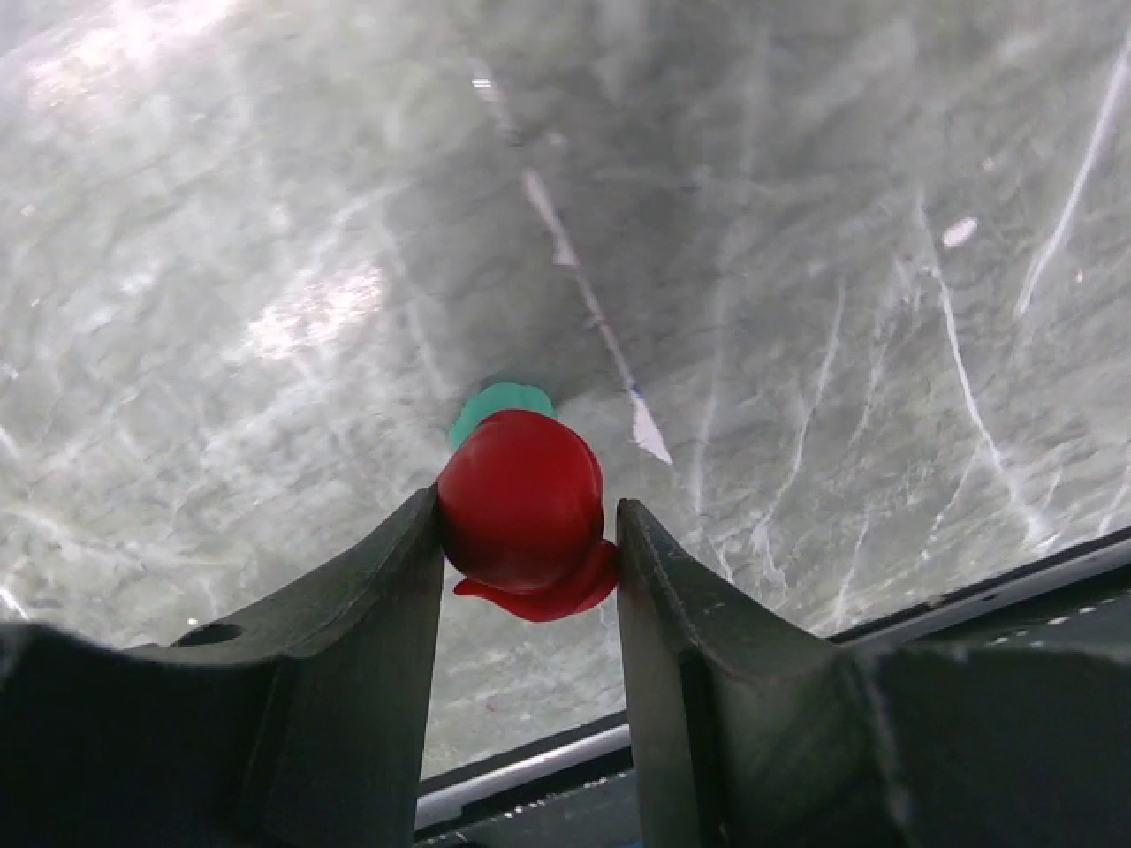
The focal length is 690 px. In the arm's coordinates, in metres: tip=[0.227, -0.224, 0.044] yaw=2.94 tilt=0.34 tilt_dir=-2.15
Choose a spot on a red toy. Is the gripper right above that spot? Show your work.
Red toy: pixel (522, 513)
Where the gripper would land: (535, 510)
Error right in the picture: about -0.004 m
Error up in the picture: about 0.011 m
Picture right, in the arm's axes = (cos(yaw), sin(yaw)) = (cos(2.94), sin(2.94)) = (-0.980, 0.200)
Picture up, in the arm's axes = (-sin(yaw), cos(yaw)) = (-0.200, -0.980)
Move = error right * picture right + error up * picture up = -0.004 * (-0.980, 0.200) + 0.011 * (-0.200, -0.980) = (0.002, -0.012) m
Target = tip + move = (0.227, -0.224) + (0.002, -0.012) = (0.229, -0.236) m
Distance to move = sqrt(0.002^2 + (-0.012)^2) = 0.012 m
Lined up (within 0.02 m)? 0.012 < 0.02, so yes
